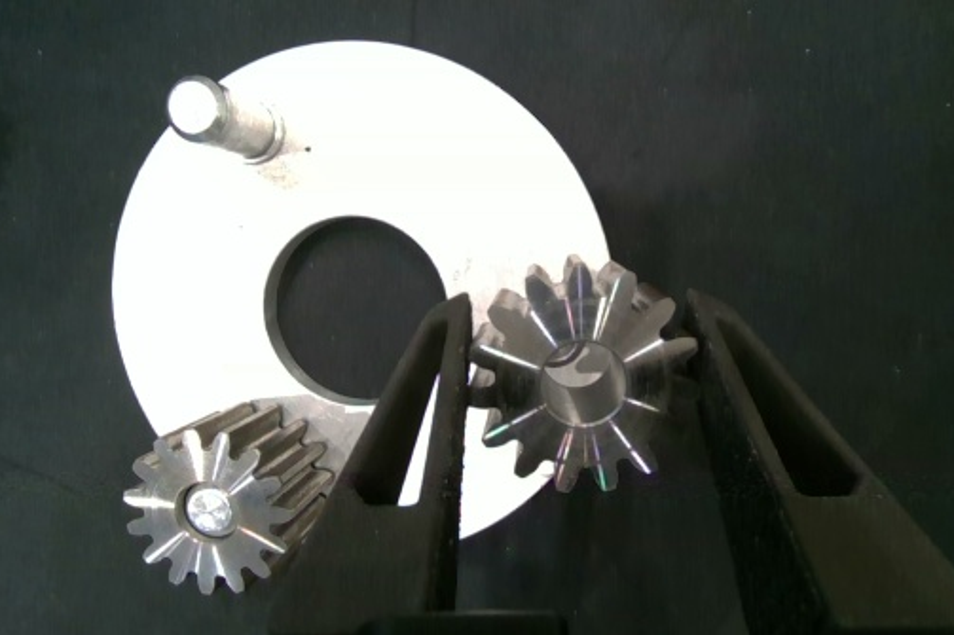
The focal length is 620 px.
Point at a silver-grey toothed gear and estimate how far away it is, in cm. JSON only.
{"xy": [232, 495], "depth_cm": 14.6}
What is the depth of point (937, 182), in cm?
15.7
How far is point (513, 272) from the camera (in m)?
0.16
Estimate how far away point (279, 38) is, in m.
0.16
